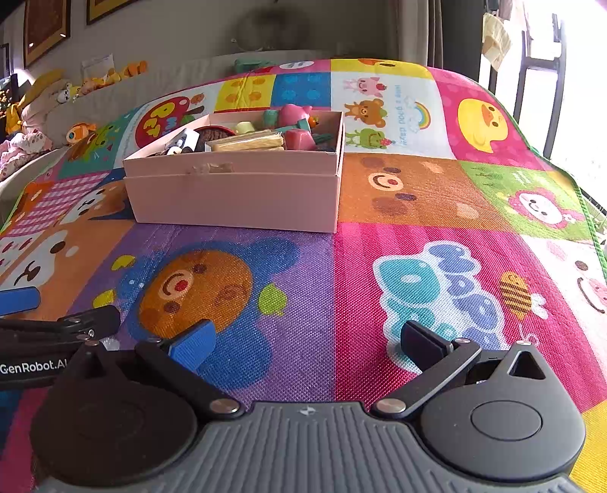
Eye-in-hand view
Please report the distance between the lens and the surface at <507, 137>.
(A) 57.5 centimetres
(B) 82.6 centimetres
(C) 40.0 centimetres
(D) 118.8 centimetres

(C)

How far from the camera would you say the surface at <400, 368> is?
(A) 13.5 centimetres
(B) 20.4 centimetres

(A)

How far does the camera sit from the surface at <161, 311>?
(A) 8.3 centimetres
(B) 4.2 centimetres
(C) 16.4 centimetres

(C)

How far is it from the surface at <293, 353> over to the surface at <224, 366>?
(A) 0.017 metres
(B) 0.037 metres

(B)

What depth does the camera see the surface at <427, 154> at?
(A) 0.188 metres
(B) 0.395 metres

(B)

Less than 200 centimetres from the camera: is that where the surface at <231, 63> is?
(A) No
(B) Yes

(B)

